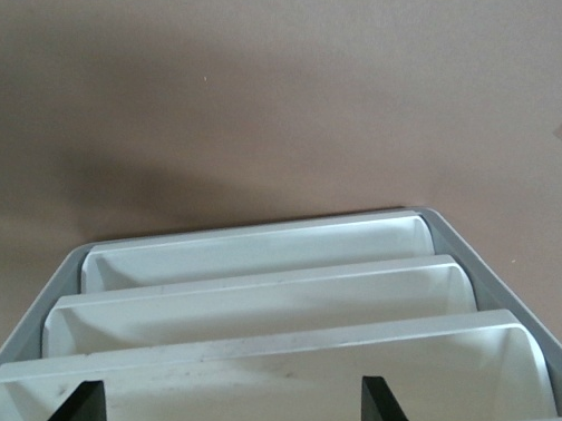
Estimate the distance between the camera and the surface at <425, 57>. approx. 296 millimeters
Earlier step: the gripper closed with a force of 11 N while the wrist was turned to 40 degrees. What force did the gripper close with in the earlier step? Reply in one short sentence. The gripper closed with a force of 11 N.
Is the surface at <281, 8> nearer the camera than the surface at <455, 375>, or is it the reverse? the surface at <455, 375>
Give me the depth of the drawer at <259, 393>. approx. 205 millimeters
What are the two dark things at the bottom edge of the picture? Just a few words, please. Black gripper fingertips
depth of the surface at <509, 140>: approx. 326 millimeters
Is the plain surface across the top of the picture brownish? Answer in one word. Yes
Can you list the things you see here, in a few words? White stacked compartments, grey frame, brown surface, black gripper tips
